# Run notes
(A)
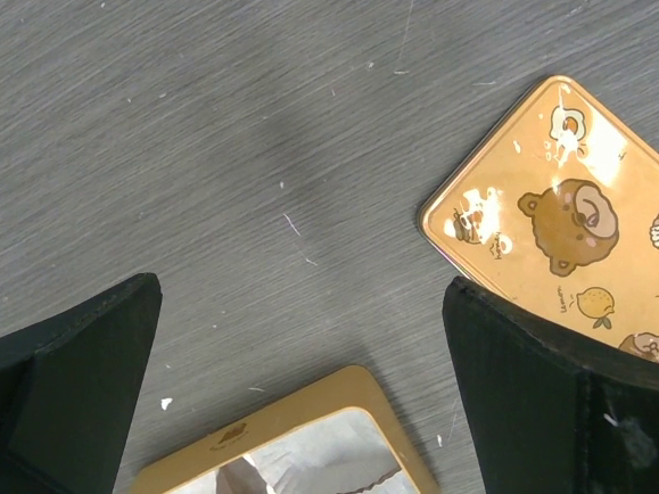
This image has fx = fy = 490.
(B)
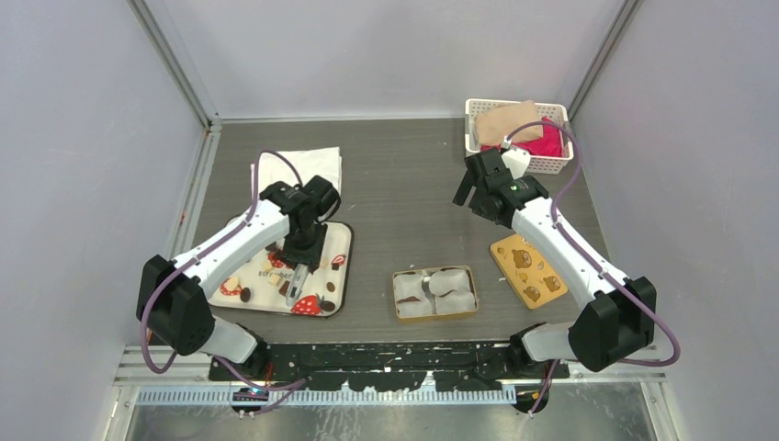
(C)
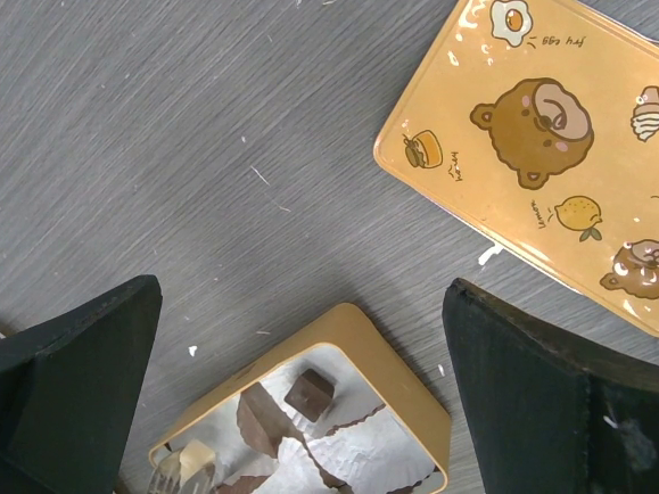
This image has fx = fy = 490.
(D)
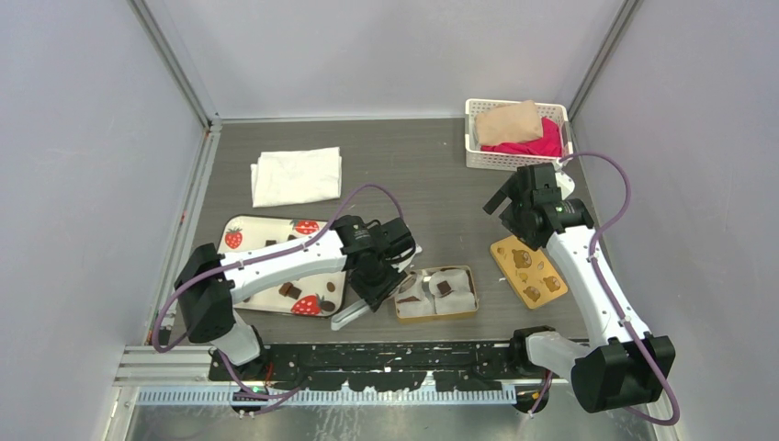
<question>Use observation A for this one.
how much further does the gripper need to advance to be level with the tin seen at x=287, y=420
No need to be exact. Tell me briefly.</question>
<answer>About 16 millimeters, forward only.</answer>
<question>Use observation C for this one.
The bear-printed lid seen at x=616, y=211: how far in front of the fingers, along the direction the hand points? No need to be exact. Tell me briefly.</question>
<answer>Roughly 81 millimeters.</answer>
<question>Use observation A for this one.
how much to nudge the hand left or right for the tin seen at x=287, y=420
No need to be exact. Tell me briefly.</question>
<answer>Around 8 millimeters left.</answer>
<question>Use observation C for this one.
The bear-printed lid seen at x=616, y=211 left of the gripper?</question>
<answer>no</answer>
